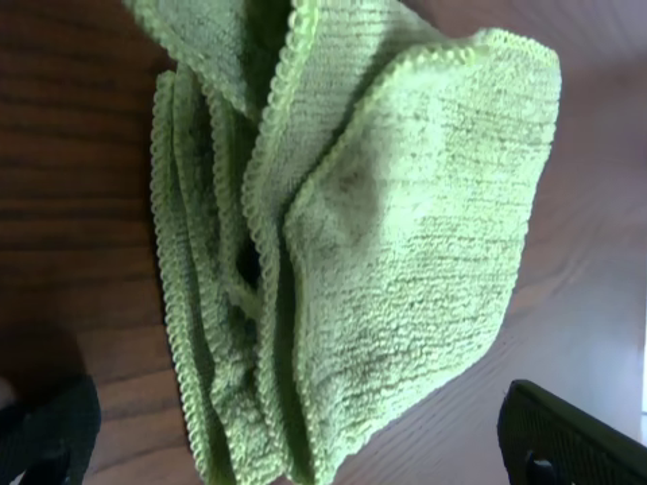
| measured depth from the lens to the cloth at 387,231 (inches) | 4.7 |
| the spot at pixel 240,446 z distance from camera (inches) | 4.2 |
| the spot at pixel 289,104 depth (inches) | 3.2 |
